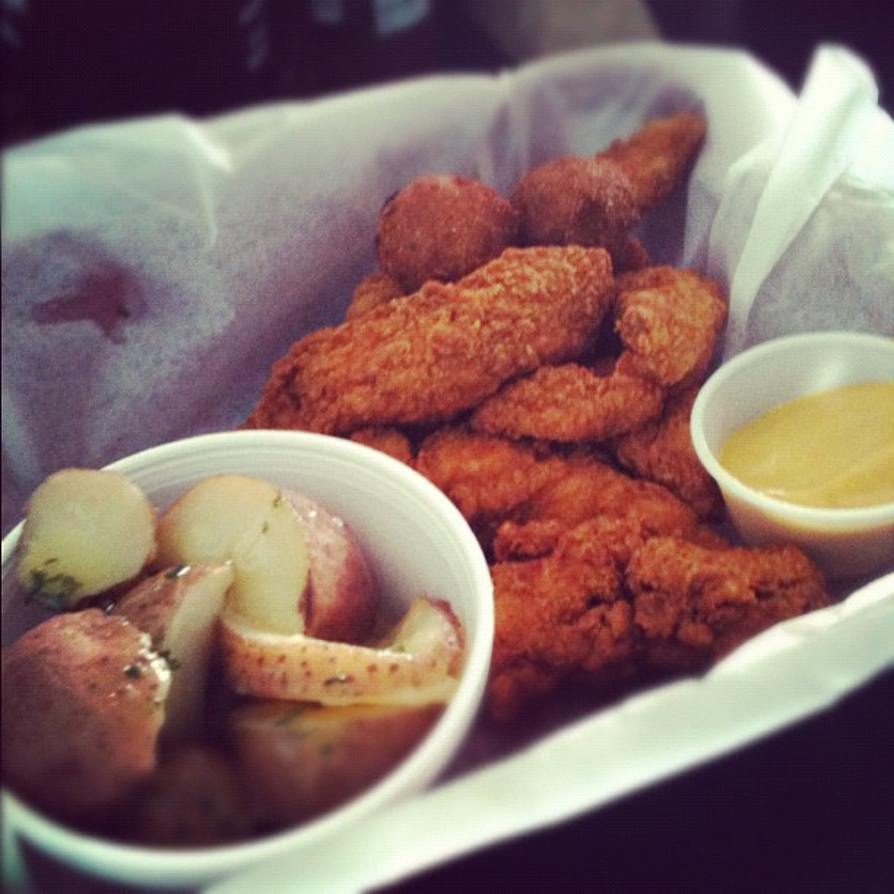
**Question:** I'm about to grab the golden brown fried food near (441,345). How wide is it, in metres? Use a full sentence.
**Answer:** To grasp the golden brown fried food near (441,345), the gripper must open about 0.036m.

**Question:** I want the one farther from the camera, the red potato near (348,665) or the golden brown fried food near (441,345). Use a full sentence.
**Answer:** Checking the red potato near (348,665) against the golden brown fried food near (441,345), the farther from the camera turns out to be the golden brown fried food.

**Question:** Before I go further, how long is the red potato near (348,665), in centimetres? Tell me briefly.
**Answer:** At its longest, the red potato near (348,665) measures roughly 4.8cm.

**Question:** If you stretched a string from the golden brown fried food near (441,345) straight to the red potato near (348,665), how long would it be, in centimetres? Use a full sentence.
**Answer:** The segment joining the golden brown fried food near (441,345) and the red potato near (348,665) has a length of 13.7cm.

